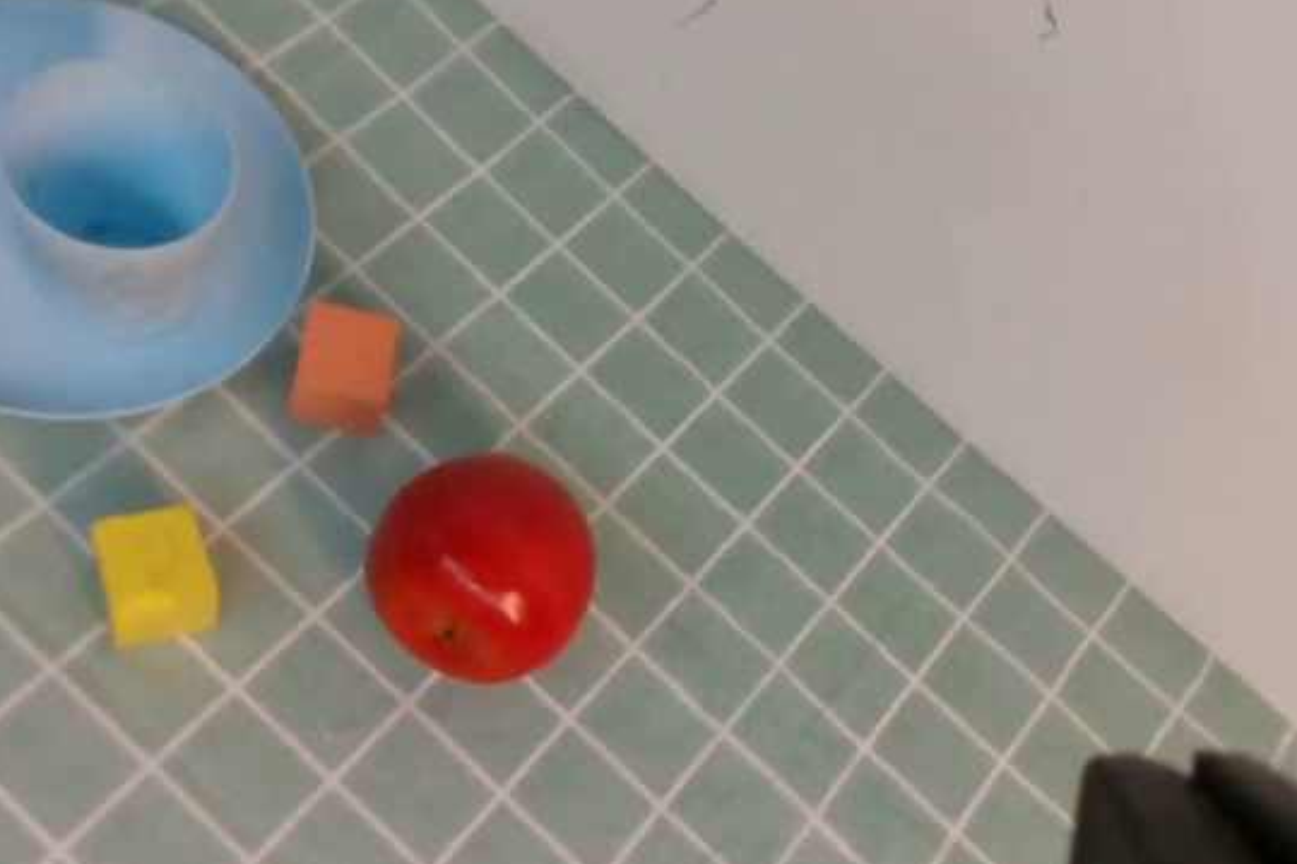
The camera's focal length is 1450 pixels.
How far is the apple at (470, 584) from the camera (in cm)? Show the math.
Real size ≈ 8.0 cm
Edge pixels: (415, 656), (552, 480)
Apparent size = sqrt((552 - 415)^2 + (656 - 480)^2) = 223 px
Depth = focal length * real size / apparent size = 1450 * 8.0 / 223 = 52.0 cm
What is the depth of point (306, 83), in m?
0.627
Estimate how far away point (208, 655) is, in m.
0.525
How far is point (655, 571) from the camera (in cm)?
59.2
